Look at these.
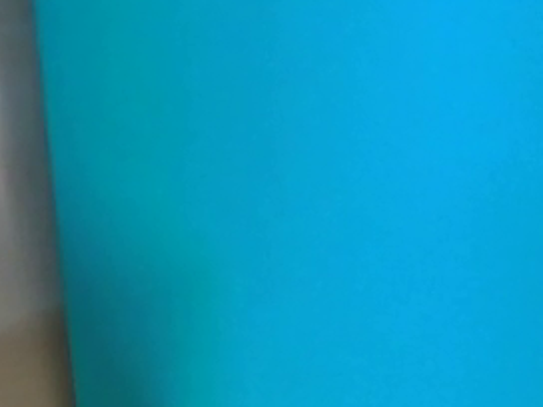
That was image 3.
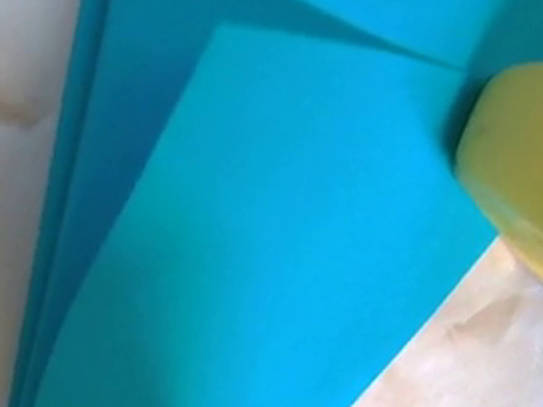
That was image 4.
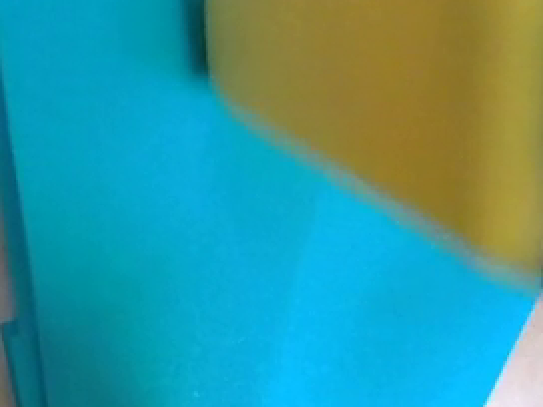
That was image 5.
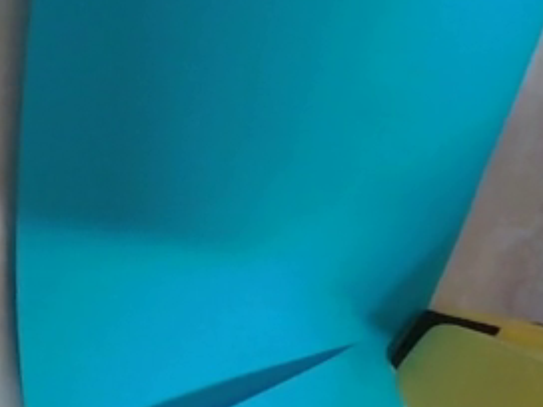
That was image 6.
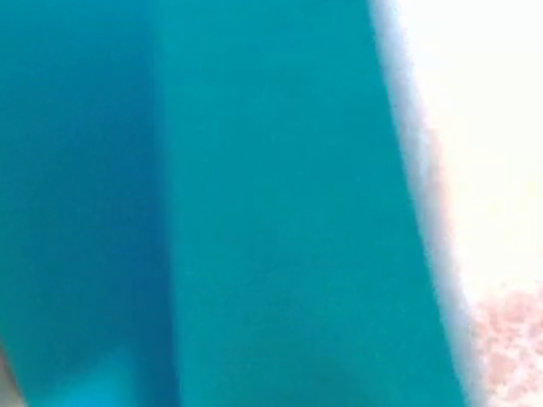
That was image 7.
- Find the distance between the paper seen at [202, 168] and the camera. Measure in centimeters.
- ~8.6 centimeters
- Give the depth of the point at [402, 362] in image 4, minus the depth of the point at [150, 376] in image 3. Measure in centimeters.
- 3.2 centimeters
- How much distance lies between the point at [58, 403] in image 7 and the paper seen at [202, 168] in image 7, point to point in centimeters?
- ~4.3 centimeters
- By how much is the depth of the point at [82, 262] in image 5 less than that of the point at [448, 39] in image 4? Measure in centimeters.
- 2.5 centimeters
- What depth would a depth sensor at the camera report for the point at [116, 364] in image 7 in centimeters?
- ~10.8 centimeters
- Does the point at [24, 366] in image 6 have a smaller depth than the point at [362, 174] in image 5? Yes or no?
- No
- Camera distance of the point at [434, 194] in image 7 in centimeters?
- ~23.4 centimeters
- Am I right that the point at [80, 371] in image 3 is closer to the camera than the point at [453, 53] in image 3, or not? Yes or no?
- Yes
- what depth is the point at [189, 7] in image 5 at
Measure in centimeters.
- ~8.5 centimeters
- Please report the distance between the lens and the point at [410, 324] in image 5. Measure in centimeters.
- ~11.3 centimeters
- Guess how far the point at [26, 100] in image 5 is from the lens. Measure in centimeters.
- ~7.5 centimeters
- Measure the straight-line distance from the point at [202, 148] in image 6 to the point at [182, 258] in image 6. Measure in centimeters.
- ~1.6 centimeters
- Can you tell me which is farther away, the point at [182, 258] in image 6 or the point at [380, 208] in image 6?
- The point at [380, 208] in image 6
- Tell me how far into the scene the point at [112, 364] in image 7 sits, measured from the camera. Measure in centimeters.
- ~10.8 centimeters
